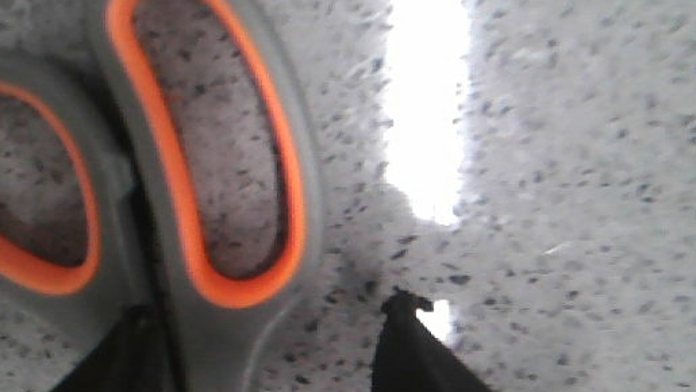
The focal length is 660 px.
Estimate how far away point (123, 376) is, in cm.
8.8
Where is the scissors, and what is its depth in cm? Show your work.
Position in the image: (218, 318)
Endpoints: (49, 319), (310, 132)
Apparent size = √((310 − 49)² + (319 − 132)²) = 321 px
Physical size ≈ 6.2 cm
Distance from the camera = focal length × physical size ÷ apparent size = 660 × 6.2 ÷ 321 = 12.7 cm
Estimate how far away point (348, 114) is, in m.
0.127
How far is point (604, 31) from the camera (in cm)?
12.4
